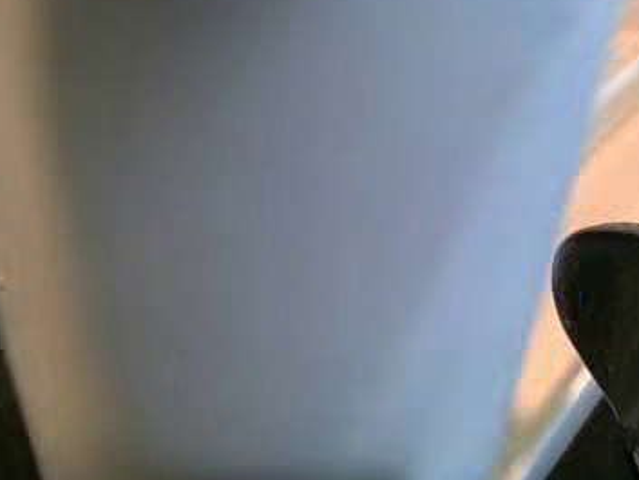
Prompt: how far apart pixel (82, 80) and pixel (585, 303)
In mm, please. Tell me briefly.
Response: They're about 69 millimeters apart.

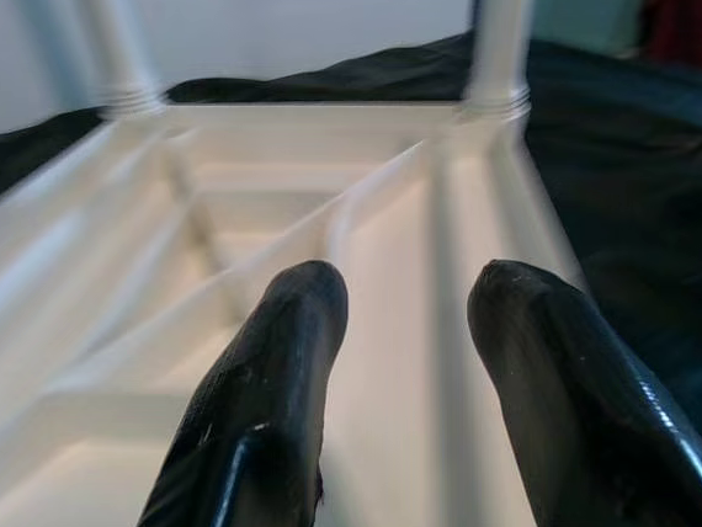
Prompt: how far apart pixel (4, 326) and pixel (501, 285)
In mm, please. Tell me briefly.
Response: They're about 233 millimeters apart.

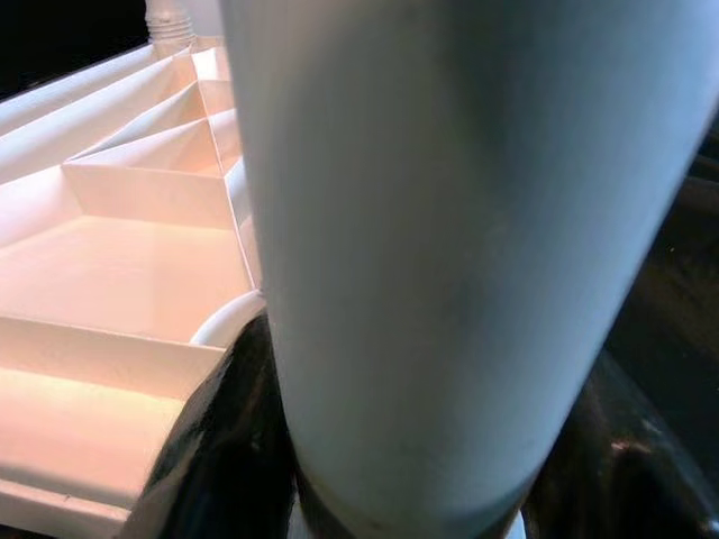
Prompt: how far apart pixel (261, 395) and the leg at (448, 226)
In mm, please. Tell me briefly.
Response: They're about 35 millimeters apart.

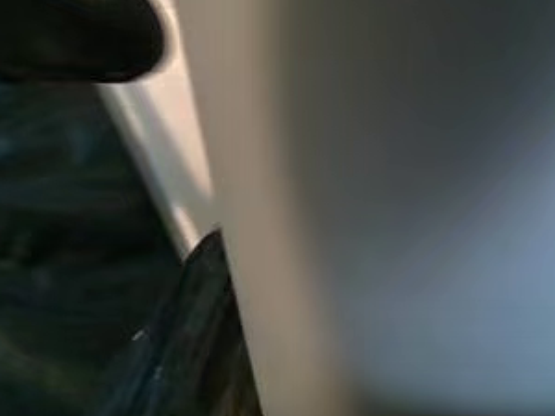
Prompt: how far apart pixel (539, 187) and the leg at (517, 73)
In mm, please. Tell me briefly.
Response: They're about 9 millimeters apart.

